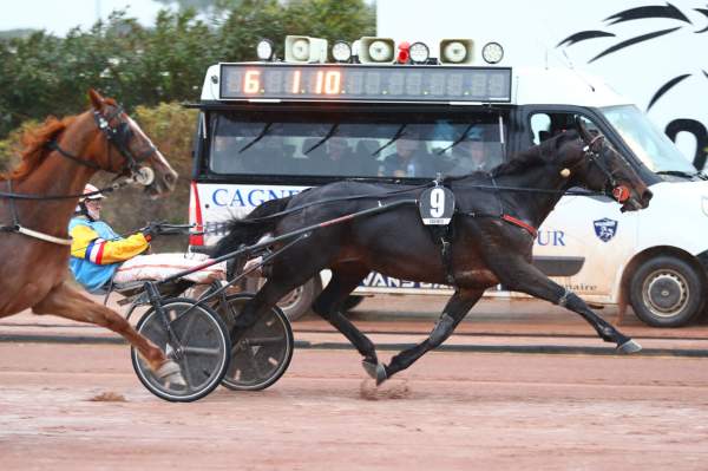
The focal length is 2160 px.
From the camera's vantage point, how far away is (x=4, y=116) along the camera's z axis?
30930 mm

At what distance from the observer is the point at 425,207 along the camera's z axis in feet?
49.2

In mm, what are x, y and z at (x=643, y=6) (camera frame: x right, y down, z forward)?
(3507, -2771, 26125)

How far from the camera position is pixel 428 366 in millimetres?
18010

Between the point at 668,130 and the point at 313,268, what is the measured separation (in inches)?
464

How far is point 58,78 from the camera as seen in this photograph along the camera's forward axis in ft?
100

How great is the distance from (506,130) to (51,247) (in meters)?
9.63

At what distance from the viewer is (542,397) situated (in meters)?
15.2

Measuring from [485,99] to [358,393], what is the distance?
20.9 ft

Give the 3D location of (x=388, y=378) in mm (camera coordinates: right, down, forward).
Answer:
(250, 1025, 15489)

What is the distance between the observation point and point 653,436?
12.8m

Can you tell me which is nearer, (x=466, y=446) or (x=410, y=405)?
(x=466, y=446)

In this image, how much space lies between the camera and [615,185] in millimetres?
15489

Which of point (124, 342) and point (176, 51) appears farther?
point (176, 51)

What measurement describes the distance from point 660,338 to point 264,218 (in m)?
6.33

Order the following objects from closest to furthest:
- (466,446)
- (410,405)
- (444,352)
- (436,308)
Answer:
1. (466,446)
2. (410,405)
3. (444,352)
4. (436,308)

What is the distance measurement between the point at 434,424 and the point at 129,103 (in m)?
18.1

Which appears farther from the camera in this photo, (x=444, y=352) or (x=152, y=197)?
(x=444, y=352)

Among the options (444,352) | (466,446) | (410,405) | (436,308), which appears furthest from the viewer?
(436,308)

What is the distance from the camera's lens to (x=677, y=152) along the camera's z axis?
2167 centimetres

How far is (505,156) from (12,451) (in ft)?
33.1

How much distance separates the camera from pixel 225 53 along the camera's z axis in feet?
99.9

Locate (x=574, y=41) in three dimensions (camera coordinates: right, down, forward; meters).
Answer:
(2.67, -2.35, 26.20)
